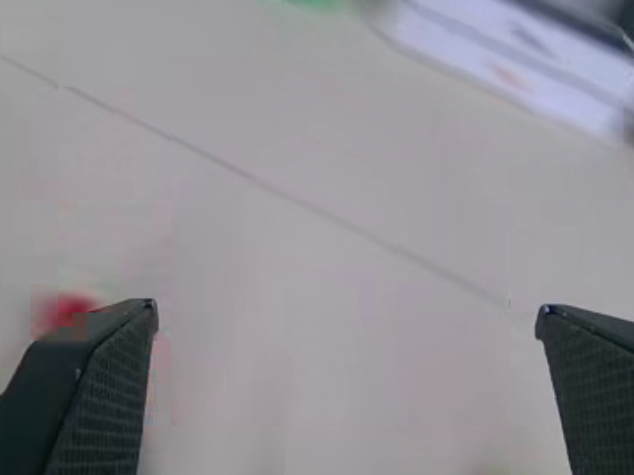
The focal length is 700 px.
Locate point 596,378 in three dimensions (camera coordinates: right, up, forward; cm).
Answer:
(3.5, -1.8, 8.7)

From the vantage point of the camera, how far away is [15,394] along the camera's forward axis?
0.220 ft

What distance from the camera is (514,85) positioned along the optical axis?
50.9cm

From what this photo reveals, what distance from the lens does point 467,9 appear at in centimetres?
49.3

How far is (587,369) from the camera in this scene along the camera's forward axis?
9.0 centimetres

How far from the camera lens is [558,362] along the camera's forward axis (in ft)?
0.325

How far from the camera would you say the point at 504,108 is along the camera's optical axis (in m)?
0.514

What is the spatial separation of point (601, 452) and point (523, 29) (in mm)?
461

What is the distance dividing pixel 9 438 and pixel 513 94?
1.628ft

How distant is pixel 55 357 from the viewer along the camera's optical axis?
0.073m

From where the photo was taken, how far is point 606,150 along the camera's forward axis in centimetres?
52.1

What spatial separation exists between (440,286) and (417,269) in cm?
1.2

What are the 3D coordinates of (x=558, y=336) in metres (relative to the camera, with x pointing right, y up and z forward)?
(0.034, -0.014, 0.099)
